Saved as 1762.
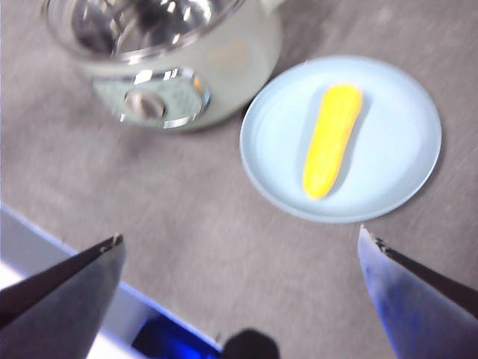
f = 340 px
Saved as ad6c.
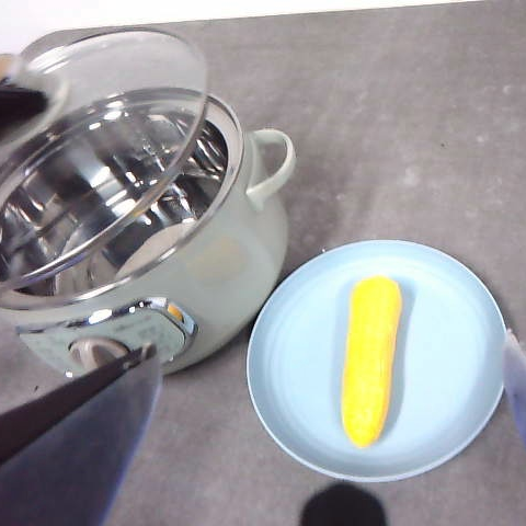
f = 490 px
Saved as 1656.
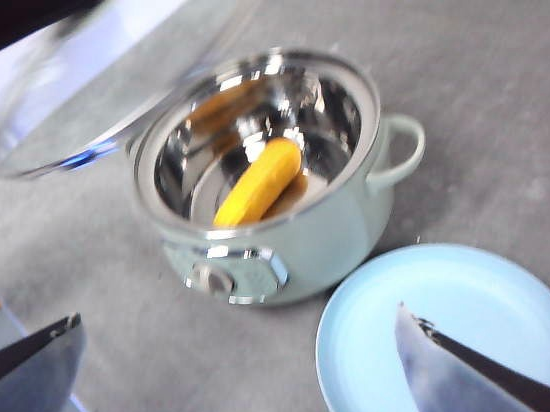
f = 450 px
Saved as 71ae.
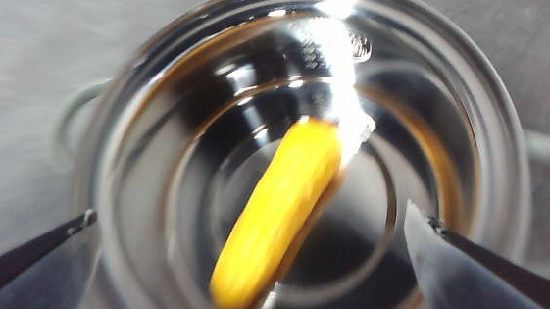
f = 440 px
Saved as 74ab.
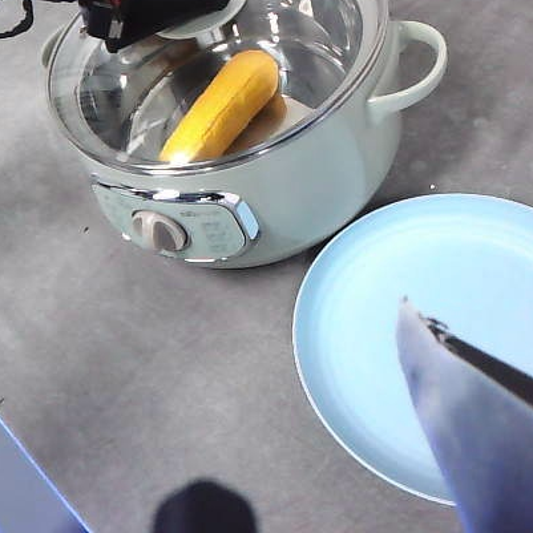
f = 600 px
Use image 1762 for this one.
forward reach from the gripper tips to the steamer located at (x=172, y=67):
22 cm.
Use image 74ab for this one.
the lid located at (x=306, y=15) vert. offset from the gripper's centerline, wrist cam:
Up 5 cm.
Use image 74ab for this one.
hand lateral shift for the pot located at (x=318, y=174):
Right 8 cm.
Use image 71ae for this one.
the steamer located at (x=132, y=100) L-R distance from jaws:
Left 8 cm.
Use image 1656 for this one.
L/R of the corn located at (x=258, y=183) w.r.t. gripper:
Right.
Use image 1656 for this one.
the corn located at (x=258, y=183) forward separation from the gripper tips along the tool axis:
32 cm.
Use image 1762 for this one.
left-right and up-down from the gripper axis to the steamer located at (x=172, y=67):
Left 7 cm; up 5 cm.
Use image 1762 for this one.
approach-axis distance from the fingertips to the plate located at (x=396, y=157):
22 cm.
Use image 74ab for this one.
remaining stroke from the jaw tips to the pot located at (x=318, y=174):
25 cm.
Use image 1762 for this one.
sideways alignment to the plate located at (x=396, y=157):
Right 16 cm.
